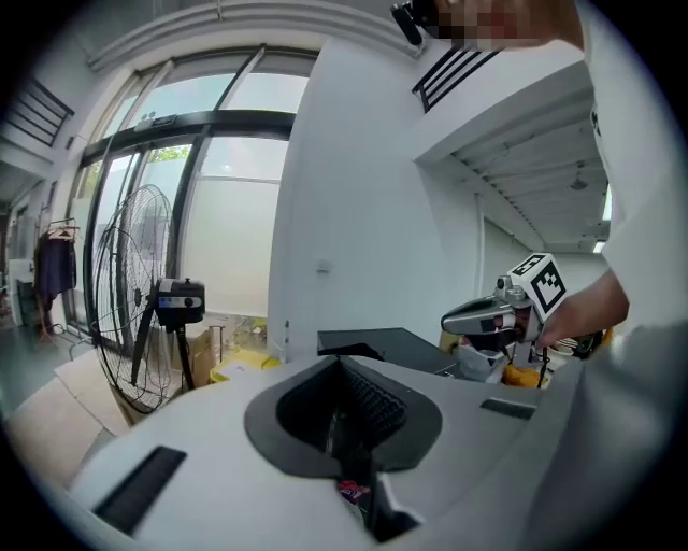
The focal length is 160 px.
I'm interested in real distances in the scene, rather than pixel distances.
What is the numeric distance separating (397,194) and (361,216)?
16.65 inches

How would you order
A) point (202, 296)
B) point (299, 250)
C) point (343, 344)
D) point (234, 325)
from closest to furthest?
point (202, 296) → point (343, 344) → point (299, 250) → point (234, 325)

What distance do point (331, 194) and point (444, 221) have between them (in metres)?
1.189

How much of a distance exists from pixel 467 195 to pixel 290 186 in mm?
2036

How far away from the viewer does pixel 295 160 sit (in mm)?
1039

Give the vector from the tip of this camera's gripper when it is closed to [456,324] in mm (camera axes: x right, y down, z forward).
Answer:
(164, 20, 100)

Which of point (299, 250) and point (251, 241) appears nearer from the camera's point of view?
point (299, 250)

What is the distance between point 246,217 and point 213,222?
31.3 centimetres

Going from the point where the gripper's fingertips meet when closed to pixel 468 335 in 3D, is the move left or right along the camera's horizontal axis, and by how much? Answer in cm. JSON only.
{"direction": "right", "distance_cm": 19.0}

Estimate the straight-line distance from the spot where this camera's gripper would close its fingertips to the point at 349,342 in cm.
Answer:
75.0

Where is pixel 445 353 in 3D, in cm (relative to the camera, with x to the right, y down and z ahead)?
(51.9, 38.8, 68.6)

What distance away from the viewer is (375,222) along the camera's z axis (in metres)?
1.243

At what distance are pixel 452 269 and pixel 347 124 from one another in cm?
173.3

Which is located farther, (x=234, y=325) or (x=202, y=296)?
(x=234, y=325)

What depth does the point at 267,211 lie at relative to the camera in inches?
51.11

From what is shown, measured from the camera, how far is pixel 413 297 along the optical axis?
1.385m

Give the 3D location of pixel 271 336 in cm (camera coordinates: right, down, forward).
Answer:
(-48.6, 42.7, 105.6)

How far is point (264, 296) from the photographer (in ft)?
4.311

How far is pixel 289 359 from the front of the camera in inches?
43.38

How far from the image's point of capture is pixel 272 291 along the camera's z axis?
3.458 ft

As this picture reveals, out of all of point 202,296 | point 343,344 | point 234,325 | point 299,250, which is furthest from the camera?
point 234,325

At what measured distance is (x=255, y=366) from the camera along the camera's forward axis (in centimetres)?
87.1

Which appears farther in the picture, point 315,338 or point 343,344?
point 315,338

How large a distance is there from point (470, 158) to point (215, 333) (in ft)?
10.008

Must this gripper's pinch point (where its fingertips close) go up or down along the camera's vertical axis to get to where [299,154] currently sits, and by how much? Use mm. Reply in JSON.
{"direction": "up", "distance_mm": 962}

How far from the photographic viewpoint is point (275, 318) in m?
1.064

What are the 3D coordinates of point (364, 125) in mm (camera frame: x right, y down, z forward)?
(218, -1366, 1168)
